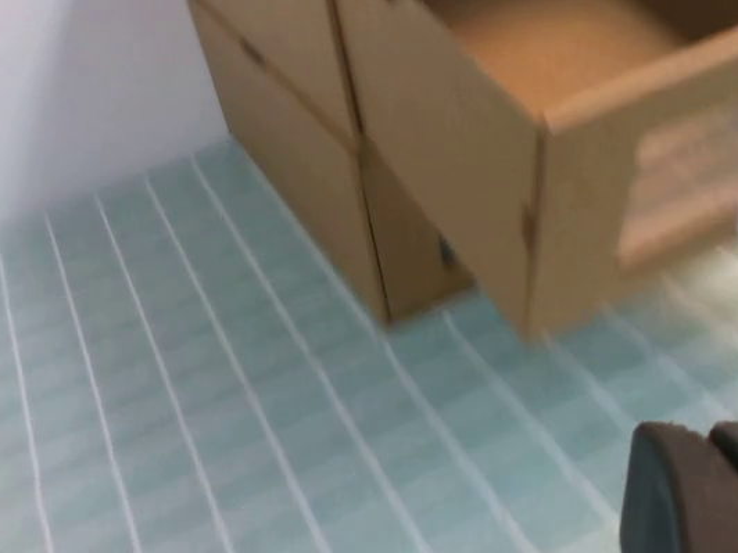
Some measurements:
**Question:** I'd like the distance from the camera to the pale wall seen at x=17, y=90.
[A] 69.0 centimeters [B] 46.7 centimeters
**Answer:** [A]

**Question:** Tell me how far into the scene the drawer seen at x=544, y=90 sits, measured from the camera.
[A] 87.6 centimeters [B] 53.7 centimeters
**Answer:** [B]

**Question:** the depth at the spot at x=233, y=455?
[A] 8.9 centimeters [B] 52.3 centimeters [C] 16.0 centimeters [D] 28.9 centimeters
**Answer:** [B]

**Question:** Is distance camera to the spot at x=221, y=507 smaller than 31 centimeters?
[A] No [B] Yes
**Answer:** [A]

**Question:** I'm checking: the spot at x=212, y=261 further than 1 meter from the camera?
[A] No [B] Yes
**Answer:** [A]

